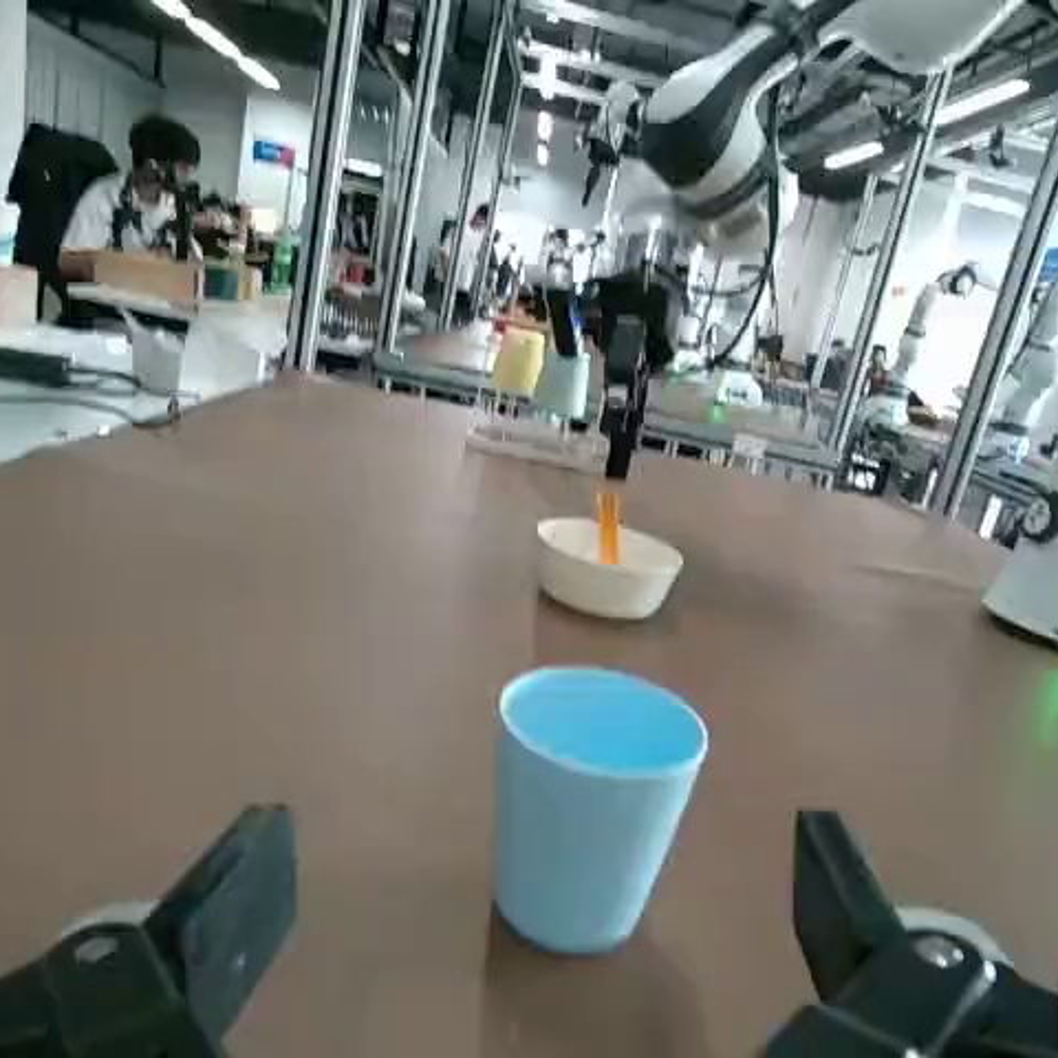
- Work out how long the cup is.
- 0.105 meters.
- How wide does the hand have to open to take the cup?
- 0.068 meters.
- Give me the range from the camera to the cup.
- 0.285 meters.
